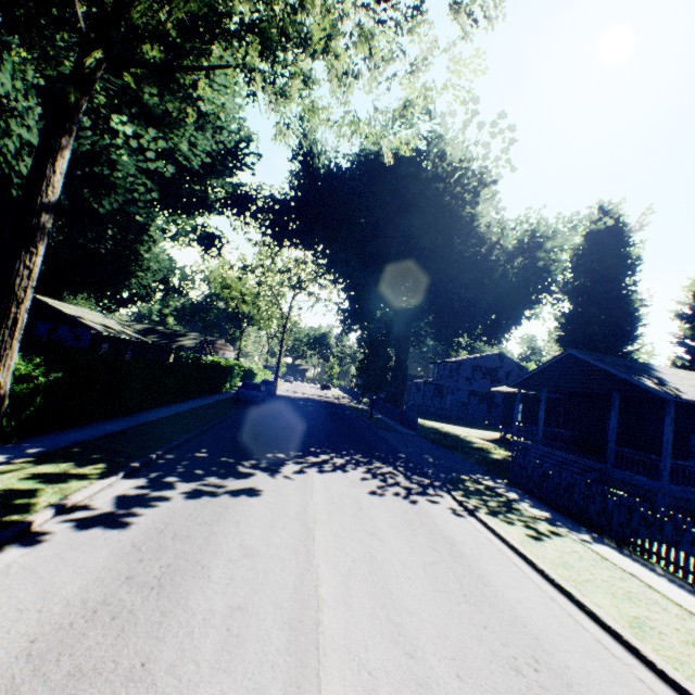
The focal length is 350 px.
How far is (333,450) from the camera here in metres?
14.7

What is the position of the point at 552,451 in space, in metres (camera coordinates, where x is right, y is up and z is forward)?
(11.49, -5.82, 19.50)

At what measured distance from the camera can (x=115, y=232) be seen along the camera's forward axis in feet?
58.3

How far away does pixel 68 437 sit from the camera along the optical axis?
9961mm

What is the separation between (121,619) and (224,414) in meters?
15.5

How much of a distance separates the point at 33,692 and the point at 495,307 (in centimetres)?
3603

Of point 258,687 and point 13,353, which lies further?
point 13,353

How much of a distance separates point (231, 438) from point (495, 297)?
26.6 meters

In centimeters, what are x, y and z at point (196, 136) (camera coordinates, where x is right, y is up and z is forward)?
(-939, 1310, 2155)

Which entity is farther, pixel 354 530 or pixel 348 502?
pixel 348 502

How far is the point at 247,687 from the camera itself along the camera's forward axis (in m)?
3.29

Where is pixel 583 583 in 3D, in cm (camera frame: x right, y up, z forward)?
(430, -430, 632)

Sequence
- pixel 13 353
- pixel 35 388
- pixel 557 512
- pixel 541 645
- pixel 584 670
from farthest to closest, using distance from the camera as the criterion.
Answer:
pixel 557 512
pixel 35 388
pixel 13 353
pixel 541 645
pixel 584 670

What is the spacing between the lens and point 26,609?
3.79 meters

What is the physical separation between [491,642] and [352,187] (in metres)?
35.7

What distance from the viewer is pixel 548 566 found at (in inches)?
268

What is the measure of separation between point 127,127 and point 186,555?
17.6 m

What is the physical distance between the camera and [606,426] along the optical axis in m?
22.2

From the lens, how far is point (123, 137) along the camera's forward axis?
1638 cm

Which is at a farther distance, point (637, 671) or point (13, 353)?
point (13, 353)

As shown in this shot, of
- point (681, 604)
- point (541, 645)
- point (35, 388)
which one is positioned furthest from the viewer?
point (35, 388)

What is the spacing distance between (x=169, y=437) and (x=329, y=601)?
9198 mm

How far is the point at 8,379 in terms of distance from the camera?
551 centimetres
